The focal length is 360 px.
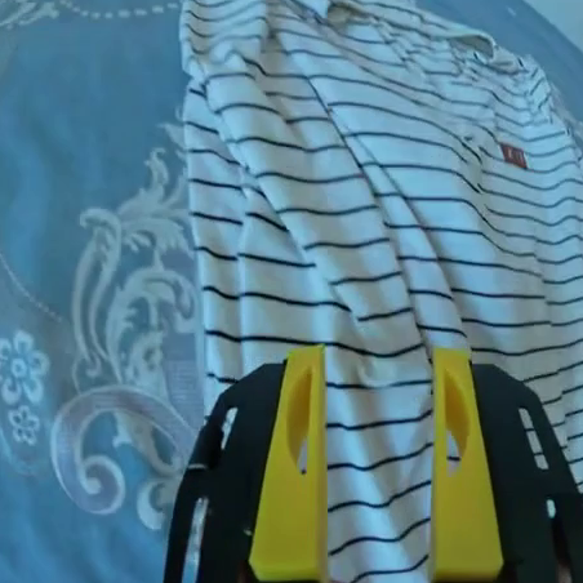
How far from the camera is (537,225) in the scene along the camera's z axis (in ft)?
1.464

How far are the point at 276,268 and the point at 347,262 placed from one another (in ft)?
0.201

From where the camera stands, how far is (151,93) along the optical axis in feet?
1.063

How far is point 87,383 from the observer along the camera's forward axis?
243mm

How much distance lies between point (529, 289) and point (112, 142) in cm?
47.8

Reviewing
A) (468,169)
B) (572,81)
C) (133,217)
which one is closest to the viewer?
(133,217)

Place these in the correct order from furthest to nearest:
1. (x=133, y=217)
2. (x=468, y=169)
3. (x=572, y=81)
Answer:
1. (x=572, y=81)
2. (x=468, y=169)
3. (x=133, y=217)

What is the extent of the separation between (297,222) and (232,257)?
6.1 cm

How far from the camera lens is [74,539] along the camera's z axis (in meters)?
0.203

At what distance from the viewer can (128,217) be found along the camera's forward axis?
286 millimetres

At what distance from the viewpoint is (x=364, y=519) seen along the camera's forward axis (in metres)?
0.232

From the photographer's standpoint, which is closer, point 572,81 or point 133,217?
point 133,217

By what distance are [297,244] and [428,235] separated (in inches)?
5.86

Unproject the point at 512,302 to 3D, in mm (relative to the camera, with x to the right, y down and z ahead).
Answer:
(253, 4, 368)

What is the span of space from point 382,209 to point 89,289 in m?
0.269

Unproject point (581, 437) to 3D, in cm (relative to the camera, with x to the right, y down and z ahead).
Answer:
(40.3, 19.3, 36.9)

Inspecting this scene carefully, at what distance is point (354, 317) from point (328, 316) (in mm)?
22

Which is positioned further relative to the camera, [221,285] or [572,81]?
[572,81]

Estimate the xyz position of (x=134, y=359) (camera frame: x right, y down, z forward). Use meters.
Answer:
(-0.118, 0.045, 0.259)

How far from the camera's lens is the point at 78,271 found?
0.264 m

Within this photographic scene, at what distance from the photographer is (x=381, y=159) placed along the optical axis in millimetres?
370

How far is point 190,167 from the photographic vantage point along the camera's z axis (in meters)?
0.308
